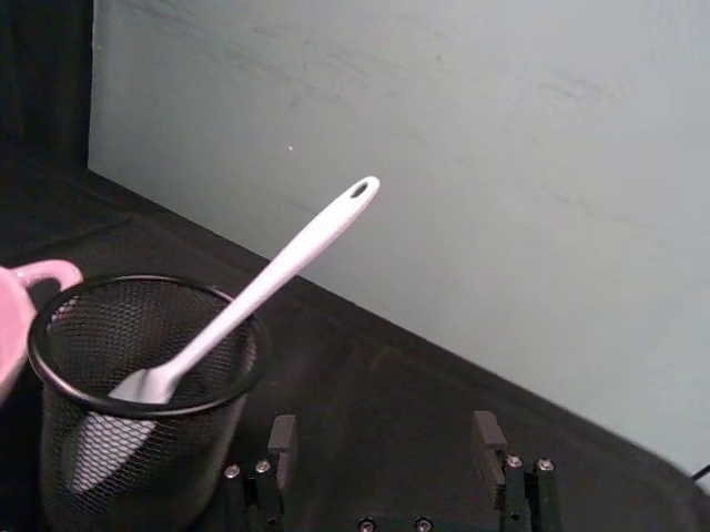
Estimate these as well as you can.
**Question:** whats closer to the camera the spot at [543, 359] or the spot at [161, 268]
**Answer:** spot at [161, 268]

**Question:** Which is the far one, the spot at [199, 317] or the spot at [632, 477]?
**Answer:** spot at [632, 477]

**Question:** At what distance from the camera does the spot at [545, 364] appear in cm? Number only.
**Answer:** 72.8

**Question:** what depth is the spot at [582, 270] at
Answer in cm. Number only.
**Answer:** 65.8

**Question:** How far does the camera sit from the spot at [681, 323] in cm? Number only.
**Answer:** 64.0

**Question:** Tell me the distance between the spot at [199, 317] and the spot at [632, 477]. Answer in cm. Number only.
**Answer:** 37.9

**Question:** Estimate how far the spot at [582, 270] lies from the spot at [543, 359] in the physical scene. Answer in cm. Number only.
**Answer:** 16.7

